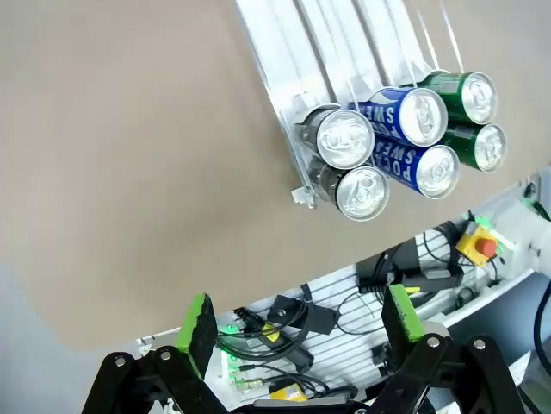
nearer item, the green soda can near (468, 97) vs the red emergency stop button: The green soda can
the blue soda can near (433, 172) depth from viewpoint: 26 centimeters
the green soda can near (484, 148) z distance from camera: 26 centimeters
